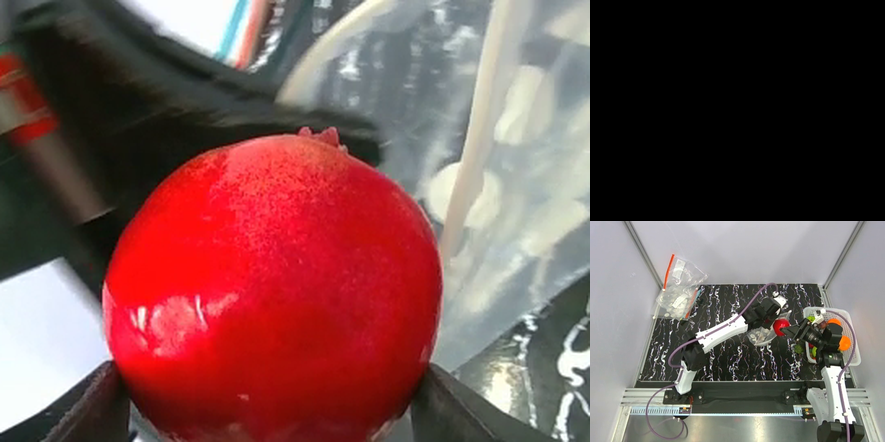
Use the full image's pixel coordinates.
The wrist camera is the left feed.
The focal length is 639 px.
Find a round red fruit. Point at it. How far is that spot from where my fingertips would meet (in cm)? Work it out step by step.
Where the fingertips would meet: at (273, 372), depth ≈ 14.9 cm
Round red fruit: at (275, 307), depth ≈ 11.2 cm
Forward = object depth - fingertip depth = 11.2 - 14.9 = -3.7 cm
Right of the fingertips ≈ 0.1 cm
Down from the fingertips ≈ -1.6 cm
Distance = √(forward² + right² + down²) = √((-3.7)² + 0.1² + (-1.6)²) = 4.0 cm
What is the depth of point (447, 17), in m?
0.467
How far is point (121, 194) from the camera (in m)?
0.172
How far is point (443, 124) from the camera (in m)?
0.452
